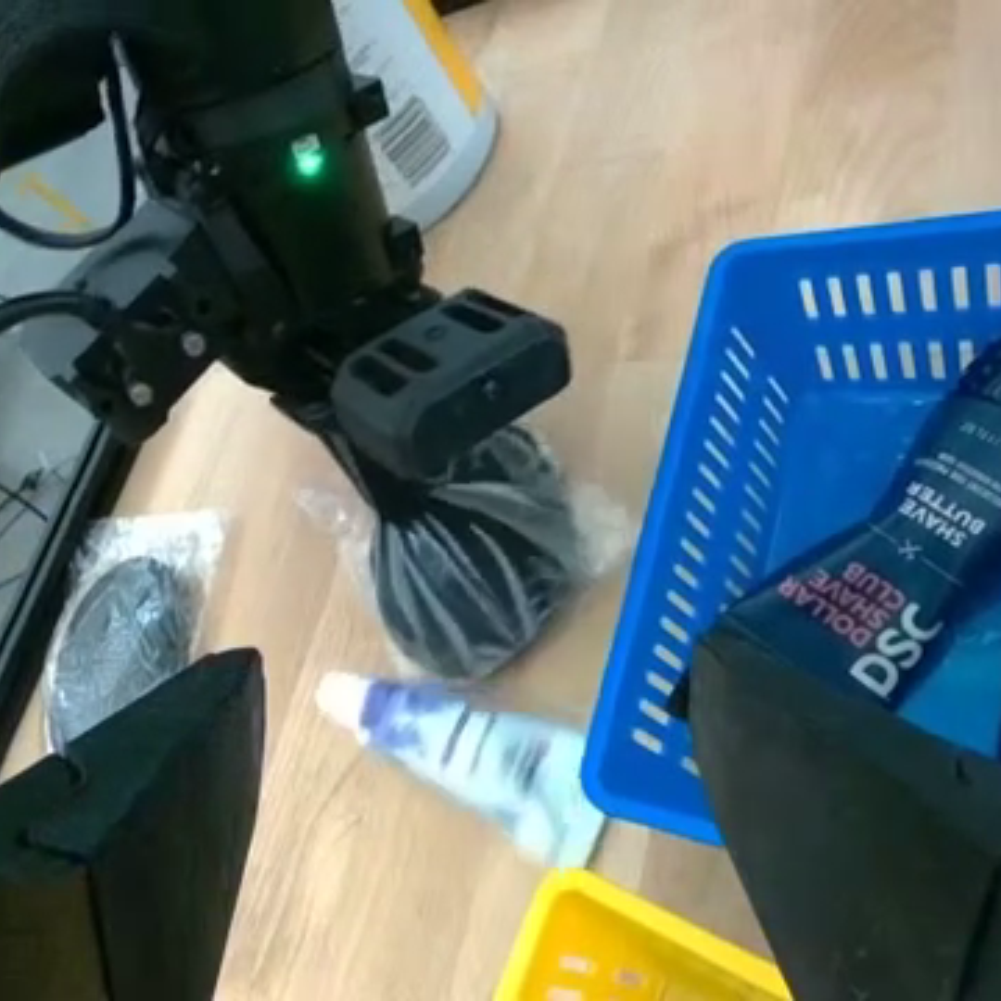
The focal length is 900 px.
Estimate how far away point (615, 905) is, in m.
0.181
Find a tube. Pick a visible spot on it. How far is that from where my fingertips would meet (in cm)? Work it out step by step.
Where the fingertips would meet: pixel (471, 666), depth ≈ 11.0 cm
Tube: pixel (462, 752), depth ≈ 26.5 cm
Ahead = object depth - fingertip depth = 26.5 - 11.0 = 15.5 cm
Right of the fingertips ≈ 1.2 cm
Down from the fingertips ≈ 5.3 cm
Total distance = √(ahead² + right² + down²) = √(15.5² + 1.2² + 5.3²) = 16.4 cm
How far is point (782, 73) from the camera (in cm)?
33.1
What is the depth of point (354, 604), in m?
0.336
